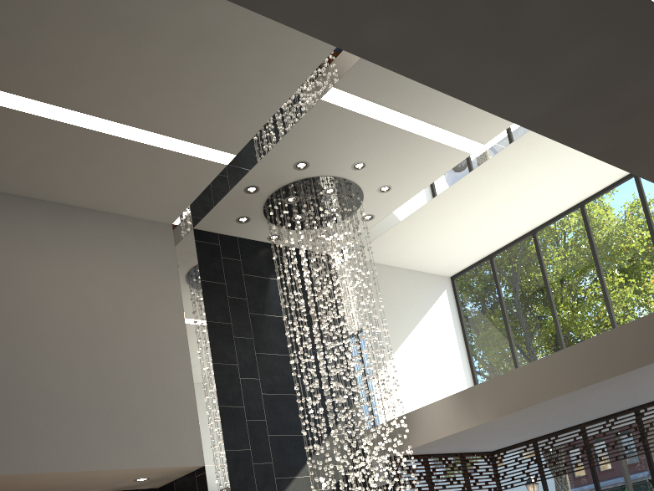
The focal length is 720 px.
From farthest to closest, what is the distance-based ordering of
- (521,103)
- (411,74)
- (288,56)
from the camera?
(288,56) → (521,103) → (411,74)

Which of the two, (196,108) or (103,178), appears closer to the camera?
(196,108)

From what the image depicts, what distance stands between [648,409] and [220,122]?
6578 mm

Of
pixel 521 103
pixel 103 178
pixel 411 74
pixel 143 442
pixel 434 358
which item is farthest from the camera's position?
pixel 434 358

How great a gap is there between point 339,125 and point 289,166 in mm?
863

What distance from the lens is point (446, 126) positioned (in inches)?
341

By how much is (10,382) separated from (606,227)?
317 inches

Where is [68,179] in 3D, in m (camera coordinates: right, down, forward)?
(-2.80, -0.67, 8.34)

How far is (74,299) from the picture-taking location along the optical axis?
8228mm

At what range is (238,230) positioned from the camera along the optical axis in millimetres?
9977

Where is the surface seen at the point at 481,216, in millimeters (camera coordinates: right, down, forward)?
(2237, -401, 10803)

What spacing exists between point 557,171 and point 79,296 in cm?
627

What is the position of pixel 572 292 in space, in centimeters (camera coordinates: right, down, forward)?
(364, 68, 1075)

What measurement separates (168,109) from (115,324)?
2.46 metres

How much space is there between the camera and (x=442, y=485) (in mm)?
10217

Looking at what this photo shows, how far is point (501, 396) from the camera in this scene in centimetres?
858

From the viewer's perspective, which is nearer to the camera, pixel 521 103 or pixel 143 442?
pixel 521 103

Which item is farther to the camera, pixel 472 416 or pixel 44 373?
pixel 472 416

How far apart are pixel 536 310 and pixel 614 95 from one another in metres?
8.74

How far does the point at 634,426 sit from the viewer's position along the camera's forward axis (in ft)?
31.3

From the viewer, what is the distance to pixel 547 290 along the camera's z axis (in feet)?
36.3

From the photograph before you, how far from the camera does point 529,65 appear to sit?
2.62 metres

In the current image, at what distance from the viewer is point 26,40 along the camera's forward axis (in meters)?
6.56
